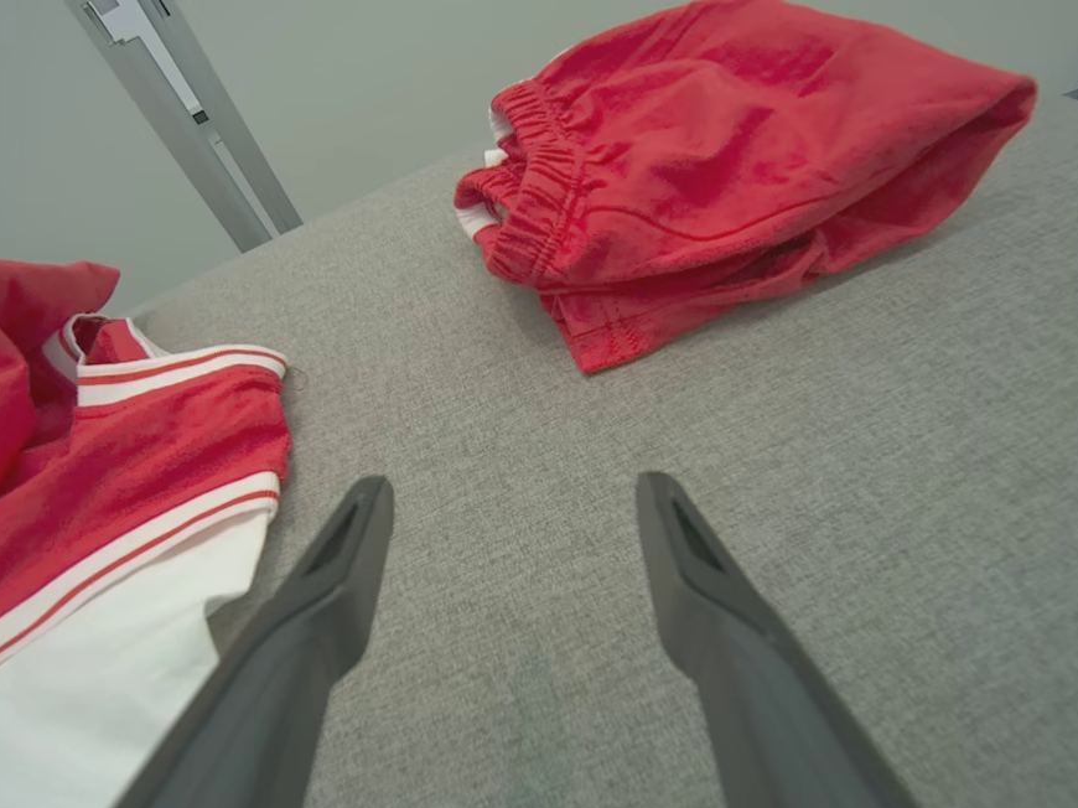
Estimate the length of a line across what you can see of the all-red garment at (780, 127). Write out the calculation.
True size ≈ 14.8 cm
Endpoints: (485, 251), (953, 56)
Size in pixels = √((953 - 485)² + (251 - 56)²) = 507 px
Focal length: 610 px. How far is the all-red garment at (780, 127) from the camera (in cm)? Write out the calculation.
Depth = focal length · true size / size in pixels = 610 · 14.8 / 507 = 17.8 cm
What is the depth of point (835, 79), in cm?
20.3
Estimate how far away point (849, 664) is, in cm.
12.7
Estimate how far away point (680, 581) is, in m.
0.081
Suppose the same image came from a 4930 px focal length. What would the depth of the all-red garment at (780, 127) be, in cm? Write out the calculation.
Depth = focal length · true size / size in pixels = 4930 · 14.8 / 507 = 143.9 cm
